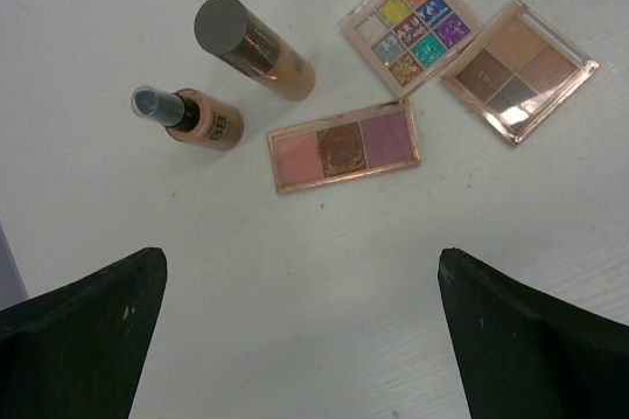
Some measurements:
To place the many-coloured palette located at (412, 26) at the brown-toned palette located at (521, 68), the robot would have to move it horizontally to the right in the image.
Moving the pink palette located at (370, 140) over to the brown-toned palette located at (521, 68) requires a horizontal shift in the frame to the right.
Sliding the brown-toned palette located at (521, 68) over to the pink palette located at (370, 140) would move it in the image in this vertical direction: down.
